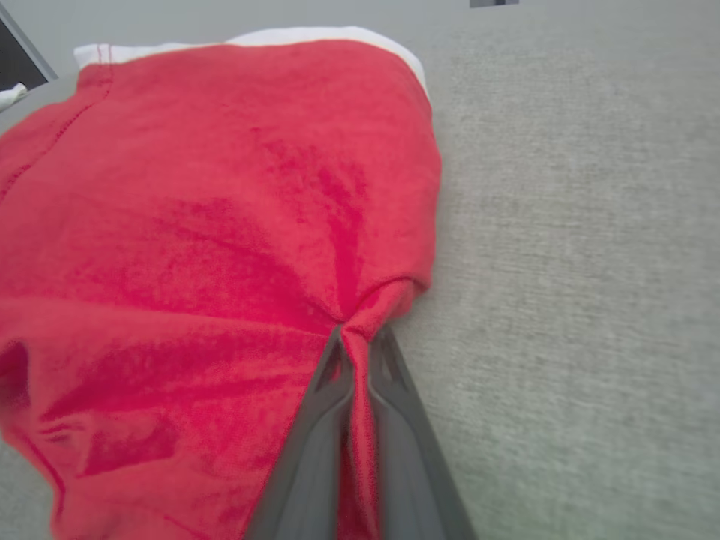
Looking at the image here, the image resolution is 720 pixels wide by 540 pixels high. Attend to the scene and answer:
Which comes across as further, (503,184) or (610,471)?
(503,184)

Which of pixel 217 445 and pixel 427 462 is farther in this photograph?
pixel 217 445

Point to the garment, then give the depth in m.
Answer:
(175,210), 0.134 m

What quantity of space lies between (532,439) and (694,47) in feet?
0.66

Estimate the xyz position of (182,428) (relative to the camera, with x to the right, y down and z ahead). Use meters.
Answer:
(-0.049, 0.044, 0.098)

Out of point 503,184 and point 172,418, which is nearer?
point 172,418

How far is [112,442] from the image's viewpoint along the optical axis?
0.10 metres

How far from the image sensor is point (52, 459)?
97 mm

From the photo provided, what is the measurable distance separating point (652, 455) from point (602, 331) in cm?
3.0

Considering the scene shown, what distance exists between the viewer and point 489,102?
0.17 metres

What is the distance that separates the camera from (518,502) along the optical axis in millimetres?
75

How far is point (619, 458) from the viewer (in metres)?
0.08

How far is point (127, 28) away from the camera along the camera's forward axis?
0.76 m

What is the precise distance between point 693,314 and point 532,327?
3.9cm

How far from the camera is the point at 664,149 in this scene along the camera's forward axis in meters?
0.13

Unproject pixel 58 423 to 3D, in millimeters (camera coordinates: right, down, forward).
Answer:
(-87, 44, 99)

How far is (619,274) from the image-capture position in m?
0.10

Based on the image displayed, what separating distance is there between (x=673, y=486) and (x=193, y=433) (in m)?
0.11
